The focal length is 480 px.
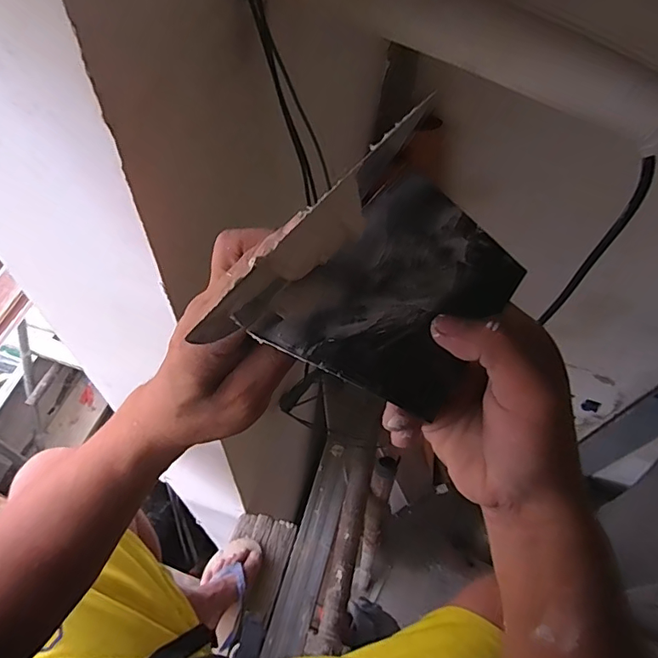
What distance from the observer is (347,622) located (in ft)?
3.499

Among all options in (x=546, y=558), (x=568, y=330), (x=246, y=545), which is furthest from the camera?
(x=568, y=330)

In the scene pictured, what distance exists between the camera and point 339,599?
3.130ft

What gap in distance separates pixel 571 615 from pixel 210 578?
2.860ft

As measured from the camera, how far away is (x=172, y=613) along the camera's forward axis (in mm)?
586

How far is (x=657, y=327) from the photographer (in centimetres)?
182.1

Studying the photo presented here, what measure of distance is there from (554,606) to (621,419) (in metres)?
2.390

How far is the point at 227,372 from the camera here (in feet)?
0.845

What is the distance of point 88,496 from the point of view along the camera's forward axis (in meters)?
0.291

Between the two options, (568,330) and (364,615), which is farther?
(568,330)

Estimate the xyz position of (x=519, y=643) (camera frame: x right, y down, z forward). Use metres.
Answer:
(0.115, 0.189, 0.290)

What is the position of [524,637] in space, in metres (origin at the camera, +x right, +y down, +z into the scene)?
(0.115, 0.182, 0.284)

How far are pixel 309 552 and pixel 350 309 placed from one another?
0.923 m

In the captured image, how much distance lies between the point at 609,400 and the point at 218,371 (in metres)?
2.379

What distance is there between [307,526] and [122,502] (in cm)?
82.5

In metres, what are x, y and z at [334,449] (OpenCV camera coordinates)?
(0.013, 0.286, 1.144)

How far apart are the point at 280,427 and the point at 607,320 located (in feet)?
4.914

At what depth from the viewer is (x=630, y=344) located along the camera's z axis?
1.931 meters

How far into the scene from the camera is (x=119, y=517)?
0.315 meters

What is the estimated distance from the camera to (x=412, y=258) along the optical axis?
0.267 meters

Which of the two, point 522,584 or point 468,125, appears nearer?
point 522,584

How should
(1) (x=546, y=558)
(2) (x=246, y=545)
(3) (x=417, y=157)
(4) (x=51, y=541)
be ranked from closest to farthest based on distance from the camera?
(1) (x=546, y=558)
(4) (x=51, y=541)
(2) (x=246, y=545)
(3) (x=417, y=157)

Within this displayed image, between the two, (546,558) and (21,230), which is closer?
(546,558)
